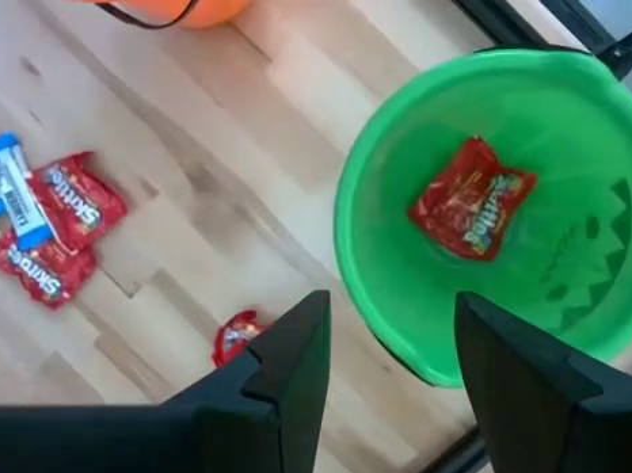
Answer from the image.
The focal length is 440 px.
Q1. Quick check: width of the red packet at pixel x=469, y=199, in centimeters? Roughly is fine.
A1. About 6 cm across.

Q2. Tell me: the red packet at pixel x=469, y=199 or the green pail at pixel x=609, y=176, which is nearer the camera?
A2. That would be the green pail.

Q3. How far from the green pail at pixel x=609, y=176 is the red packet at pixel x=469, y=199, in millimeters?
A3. Around 101 mm, point to point.

